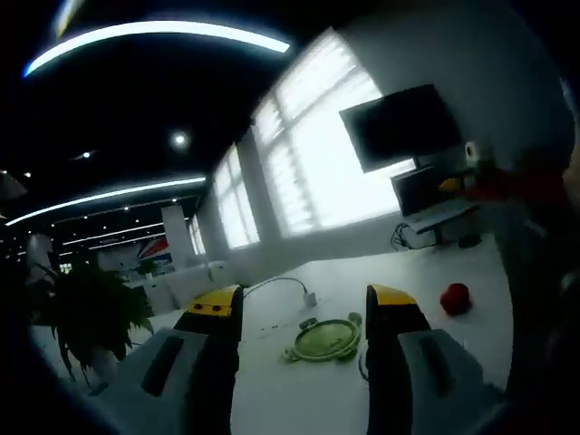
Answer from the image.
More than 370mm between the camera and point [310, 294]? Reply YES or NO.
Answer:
YES.
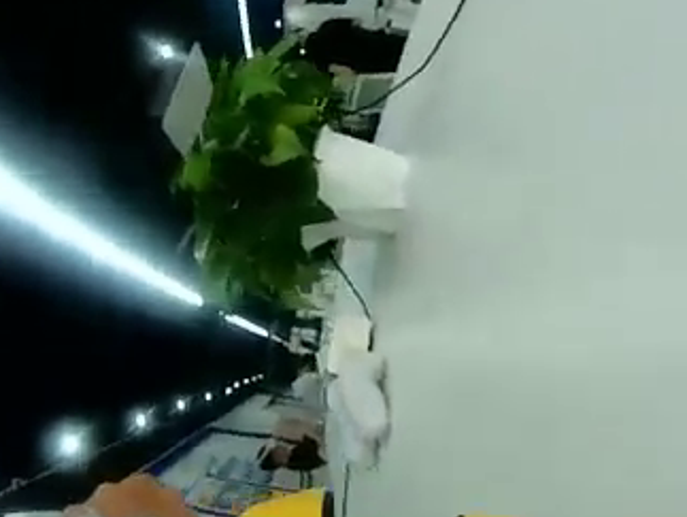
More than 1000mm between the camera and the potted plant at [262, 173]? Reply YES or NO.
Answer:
NO.
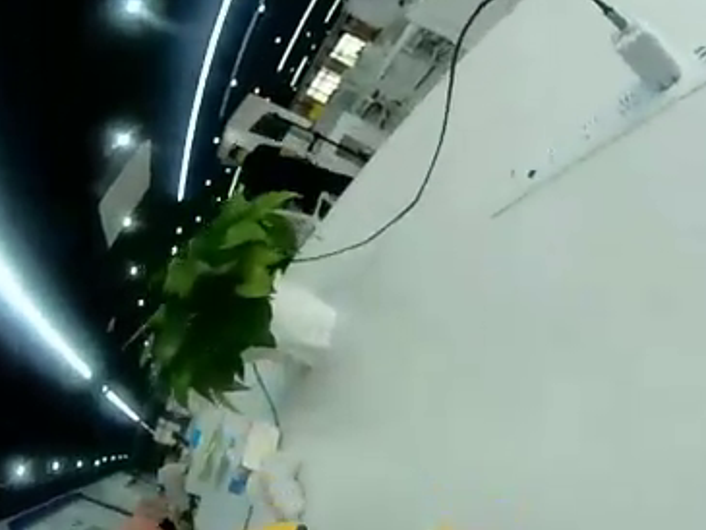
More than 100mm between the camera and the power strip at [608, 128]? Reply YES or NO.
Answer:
YES.
